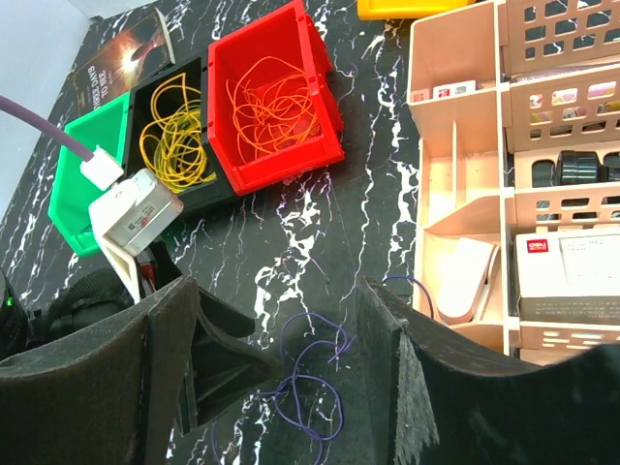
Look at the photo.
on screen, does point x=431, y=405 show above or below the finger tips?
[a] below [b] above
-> [a]
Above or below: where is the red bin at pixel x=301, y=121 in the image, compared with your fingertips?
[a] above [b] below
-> [a]
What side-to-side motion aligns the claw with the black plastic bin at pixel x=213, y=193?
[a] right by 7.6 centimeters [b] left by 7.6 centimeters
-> [b]
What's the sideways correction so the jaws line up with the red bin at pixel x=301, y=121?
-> Right by 1.9 centimeters
